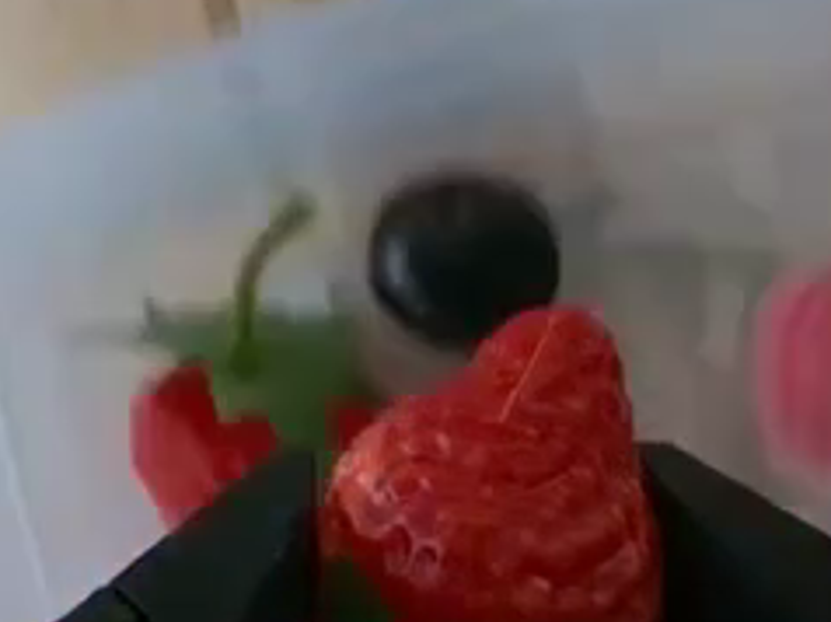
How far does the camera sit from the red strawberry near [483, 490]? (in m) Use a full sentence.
The red strawberry near [483, 490] is at a depth of 0.090 m.
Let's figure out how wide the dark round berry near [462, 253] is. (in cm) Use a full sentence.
The true width of the dark round berry near [462, 253] is 2.7 cm.
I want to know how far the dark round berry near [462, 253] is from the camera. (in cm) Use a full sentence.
Relative to the camera, the dark round berry near [462, 253] sits at a depth of 15.7 cm.
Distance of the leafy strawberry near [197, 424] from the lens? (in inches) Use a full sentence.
Along the camera's viewing axis, the leafy strawberry near [197, 424] is 6.2 in out.
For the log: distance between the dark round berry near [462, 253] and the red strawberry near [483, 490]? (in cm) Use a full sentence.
The straight-line distance between the dark round berry near [462, 253] and the red strawberry near [483, 490] is 7.1 cm.
